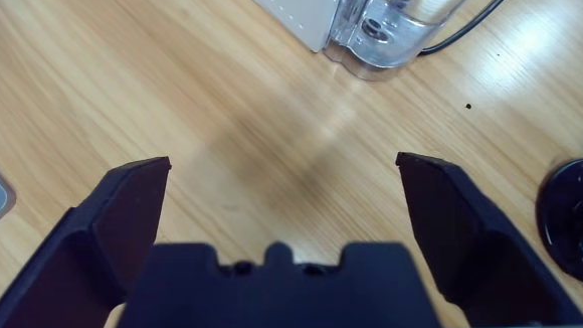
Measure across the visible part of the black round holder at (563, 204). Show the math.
True span ~ 9.1 cm
Edges: (563, 164), (563, 270)
Apparent span = 270 - 164 = 106 px
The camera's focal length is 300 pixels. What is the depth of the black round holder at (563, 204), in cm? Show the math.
Depth = focal length * true span / apparent span = 300 * 9.1 / 106 = 25.8 cm
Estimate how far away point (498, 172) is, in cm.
26.3
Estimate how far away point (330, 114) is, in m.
0.265
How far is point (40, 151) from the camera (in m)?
0.247
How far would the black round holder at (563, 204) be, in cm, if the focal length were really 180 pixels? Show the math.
Depth = focal length * true span / apparent span = 180 * 9.1 / 106 = 15.5 cm
